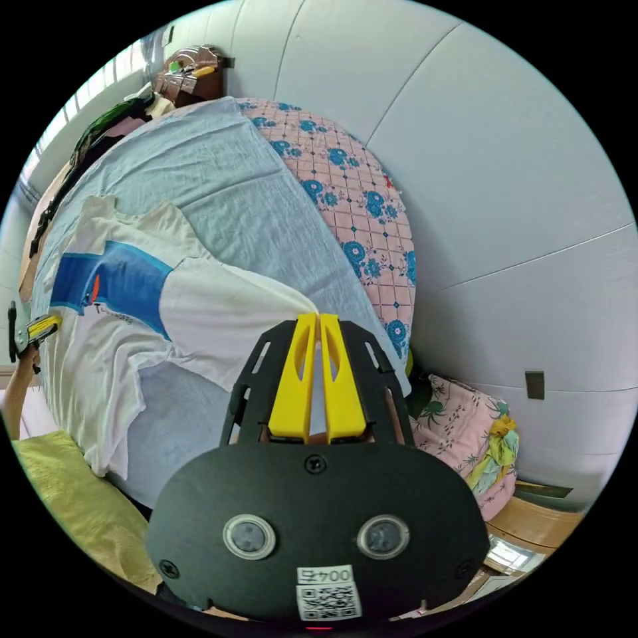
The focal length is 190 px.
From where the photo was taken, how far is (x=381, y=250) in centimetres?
44.9

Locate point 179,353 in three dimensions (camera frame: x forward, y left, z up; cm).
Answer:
(30.0, 26.9, -5.7)

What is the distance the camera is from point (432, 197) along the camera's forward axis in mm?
481

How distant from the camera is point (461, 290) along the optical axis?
24.80 inches

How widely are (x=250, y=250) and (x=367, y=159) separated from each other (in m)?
0.540

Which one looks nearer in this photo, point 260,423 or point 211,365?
point 260,423

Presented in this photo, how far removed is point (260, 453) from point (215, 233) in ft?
1.412

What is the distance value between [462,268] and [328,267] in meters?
0.570

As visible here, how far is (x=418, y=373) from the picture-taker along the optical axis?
44.81 inches

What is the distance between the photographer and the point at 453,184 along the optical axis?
39.0 centimetres

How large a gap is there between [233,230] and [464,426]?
44.99 inches

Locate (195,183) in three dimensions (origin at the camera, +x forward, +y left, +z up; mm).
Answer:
(334, 315, 360)

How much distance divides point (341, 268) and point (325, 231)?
0.098m

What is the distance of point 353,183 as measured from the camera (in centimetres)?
45.1

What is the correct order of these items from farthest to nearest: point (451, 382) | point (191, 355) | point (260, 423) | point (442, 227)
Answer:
point (451, 382) > point (442, 227) > point (191, 355) > point (260, 423)

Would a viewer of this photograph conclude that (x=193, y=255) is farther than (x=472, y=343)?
No

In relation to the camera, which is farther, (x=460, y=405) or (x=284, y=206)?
(x=460, y=405)

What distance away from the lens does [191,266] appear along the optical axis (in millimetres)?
305

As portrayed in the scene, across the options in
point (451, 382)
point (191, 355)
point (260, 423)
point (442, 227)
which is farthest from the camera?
point (451, 382)

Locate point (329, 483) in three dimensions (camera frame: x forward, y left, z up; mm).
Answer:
(40, -4, -44)

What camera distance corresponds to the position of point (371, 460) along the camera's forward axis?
1.76 inches

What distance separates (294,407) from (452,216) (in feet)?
2.435

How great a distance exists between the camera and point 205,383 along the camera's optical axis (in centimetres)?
33.2
